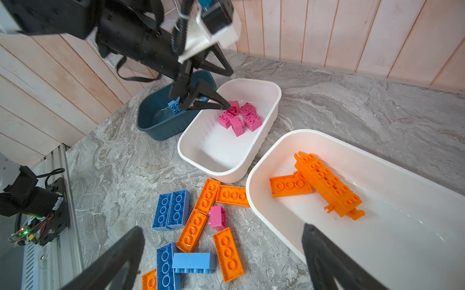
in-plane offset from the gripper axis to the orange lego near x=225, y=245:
Right: 0.9 centimetres, down: 17.6 centimetres
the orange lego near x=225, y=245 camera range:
26.8 centimetres
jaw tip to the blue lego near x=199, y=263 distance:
19.6 centimetres
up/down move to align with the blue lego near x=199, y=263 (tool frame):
Down: 17.6 centimetres
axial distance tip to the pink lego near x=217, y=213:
13.6 centimetres
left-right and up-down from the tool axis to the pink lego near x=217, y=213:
Left: 0.5 centimetres, down: 14.1 centimetres
